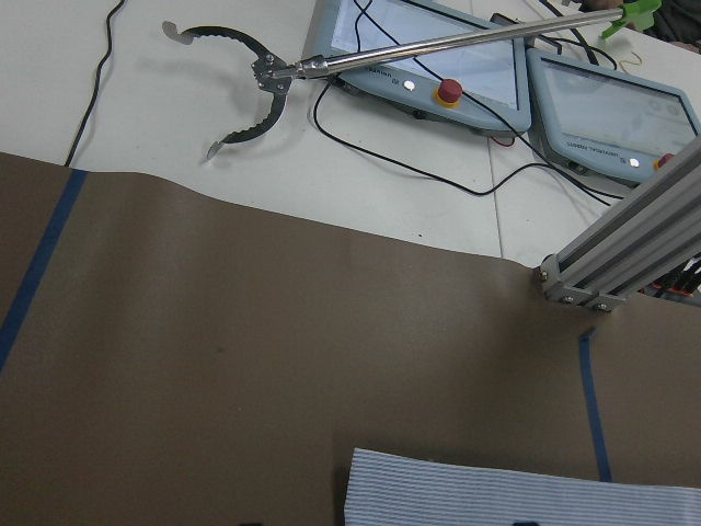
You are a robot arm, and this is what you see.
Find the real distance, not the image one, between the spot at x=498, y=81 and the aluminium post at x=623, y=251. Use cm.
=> 42
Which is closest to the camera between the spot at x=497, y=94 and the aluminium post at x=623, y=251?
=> aluminium post at x=623, y=251
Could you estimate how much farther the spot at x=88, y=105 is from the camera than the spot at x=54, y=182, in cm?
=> 17
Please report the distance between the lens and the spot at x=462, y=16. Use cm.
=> 75
